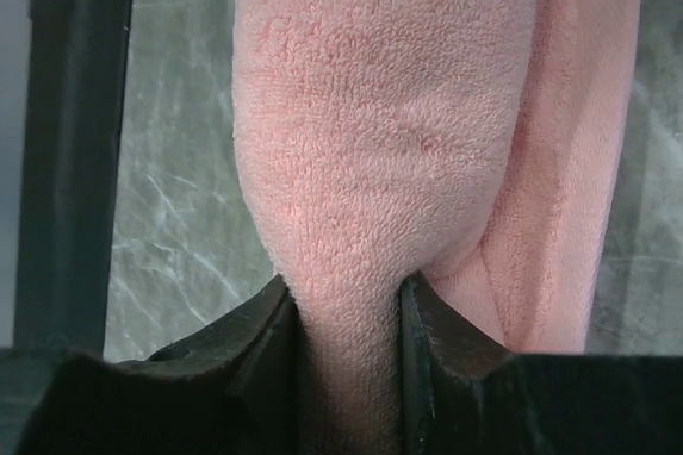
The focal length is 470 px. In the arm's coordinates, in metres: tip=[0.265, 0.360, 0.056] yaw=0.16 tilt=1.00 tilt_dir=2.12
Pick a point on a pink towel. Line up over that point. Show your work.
Pink towel: pixel (434, 75)
Where the gripper would land: (416, 258)
Error right in the picture: about 0.038 m
Error up in the picture: about 0.051 m
Picture right, in the arm's axes = (cos(yaw), sin(yaw)) = (cos(0.16), sin(0.16)) = (0.987, 0.159)
Picture up, in the arm's axes = (-sin(yaw), cos(yaw)) = (-0.159, 0.987)
Move = error right * picture right + error up * picture up = 0.038 * (0.987, 0.159) + 0.051 * (-0.159, 0.987) = (0.029, 0.056) m
New position = tip + move = (0.265, 0.360) + (0.029, 0.056) = (0.294, 0.416) m
Distance to move = sqrt(0.029^2 + 0.056^2) = 0.063 m
Lined up before the move (within 0.02 m)? 0.063 >= 0.02, so no
